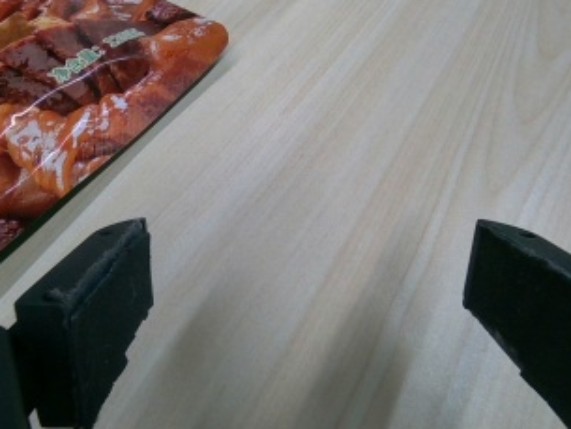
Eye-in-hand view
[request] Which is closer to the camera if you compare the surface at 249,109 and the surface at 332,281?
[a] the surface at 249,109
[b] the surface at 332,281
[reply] b
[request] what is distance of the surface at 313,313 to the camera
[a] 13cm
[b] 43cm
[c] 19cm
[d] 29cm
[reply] a
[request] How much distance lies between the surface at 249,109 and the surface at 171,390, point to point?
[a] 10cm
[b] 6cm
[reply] a
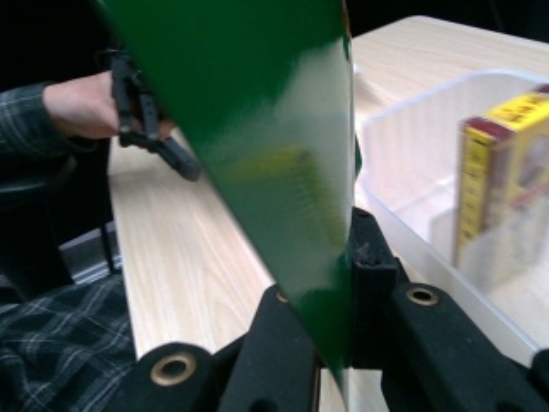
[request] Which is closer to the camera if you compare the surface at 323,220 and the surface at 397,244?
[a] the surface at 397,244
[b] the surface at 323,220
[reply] b
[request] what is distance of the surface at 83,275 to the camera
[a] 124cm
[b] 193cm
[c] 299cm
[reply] a
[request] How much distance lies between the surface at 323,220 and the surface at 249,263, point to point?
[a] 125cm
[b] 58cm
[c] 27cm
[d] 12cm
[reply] c
